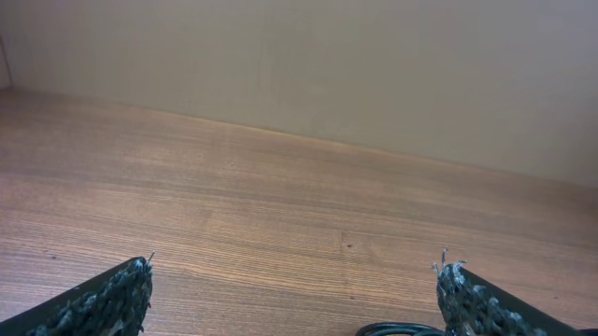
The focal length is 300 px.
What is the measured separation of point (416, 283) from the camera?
33.4 centimetres

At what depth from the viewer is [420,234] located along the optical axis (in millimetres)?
412

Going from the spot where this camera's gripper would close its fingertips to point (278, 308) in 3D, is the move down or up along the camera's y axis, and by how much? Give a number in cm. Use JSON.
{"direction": "down", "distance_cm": 9.4}

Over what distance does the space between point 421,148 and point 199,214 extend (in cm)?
47.9

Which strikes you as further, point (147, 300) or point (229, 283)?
point (229, 283)

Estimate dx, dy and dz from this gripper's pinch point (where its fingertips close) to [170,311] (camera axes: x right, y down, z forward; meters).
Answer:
(-0.108, 0.087, 0.159)

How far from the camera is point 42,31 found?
1.758 ft

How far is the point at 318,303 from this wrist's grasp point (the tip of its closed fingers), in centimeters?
21.5

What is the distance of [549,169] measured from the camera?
662 mm

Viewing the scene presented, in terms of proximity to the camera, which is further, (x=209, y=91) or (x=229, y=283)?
(x=209, y=91)

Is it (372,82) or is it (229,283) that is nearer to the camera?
(229,283)

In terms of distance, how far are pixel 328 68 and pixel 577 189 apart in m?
0.610

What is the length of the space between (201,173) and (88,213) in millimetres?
149

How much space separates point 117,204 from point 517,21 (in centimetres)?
68.8

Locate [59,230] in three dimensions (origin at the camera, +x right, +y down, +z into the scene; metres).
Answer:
(-0.244, 0.062, 0.304)

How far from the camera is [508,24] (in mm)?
527

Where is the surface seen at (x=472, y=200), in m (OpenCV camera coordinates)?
(0.302, 0.054, 0.526)

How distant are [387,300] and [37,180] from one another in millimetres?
426

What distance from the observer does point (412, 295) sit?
31.8 centimetres

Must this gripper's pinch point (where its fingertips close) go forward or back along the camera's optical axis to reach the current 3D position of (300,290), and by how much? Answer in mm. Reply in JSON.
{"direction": "forward", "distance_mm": 202}

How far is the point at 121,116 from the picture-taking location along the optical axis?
550mm

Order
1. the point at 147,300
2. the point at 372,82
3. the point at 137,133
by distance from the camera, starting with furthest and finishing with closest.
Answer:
1. the point at 372,82
2. the point at 137,133
3. the point at 147,300

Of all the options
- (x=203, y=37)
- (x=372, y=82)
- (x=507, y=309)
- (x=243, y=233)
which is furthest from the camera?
(x=372, y=82)

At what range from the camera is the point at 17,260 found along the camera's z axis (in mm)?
267

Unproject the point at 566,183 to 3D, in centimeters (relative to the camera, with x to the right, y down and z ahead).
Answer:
(60.1, 3.2, 67.4)

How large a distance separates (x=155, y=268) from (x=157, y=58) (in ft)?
1.386

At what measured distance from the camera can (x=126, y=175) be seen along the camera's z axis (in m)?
0.402
